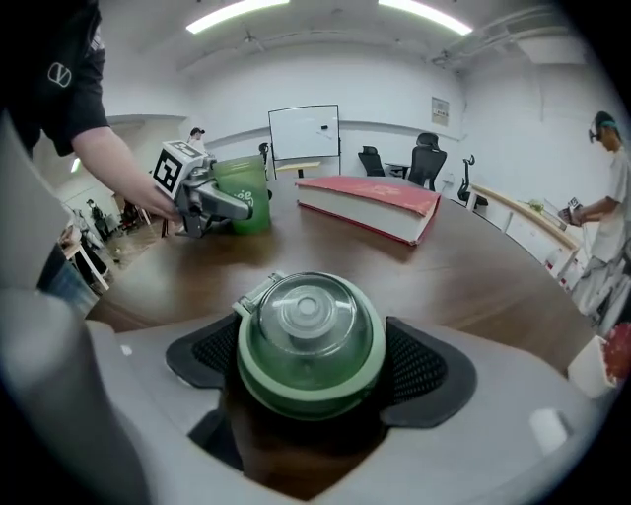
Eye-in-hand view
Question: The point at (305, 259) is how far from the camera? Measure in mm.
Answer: Roughly 175 mm.

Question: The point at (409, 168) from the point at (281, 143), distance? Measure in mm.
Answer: Roughly 2341 mm.

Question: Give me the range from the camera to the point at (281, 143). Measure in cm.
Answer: Roughly 241.1 cm.

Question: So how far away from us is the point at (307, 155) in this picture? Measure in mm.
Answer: Roughly 2516 mm.

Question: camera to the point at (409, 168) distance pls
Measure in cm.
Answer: Roughly 214.6 cm.

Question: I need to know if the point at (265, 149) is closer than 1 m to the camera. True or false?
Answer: False.

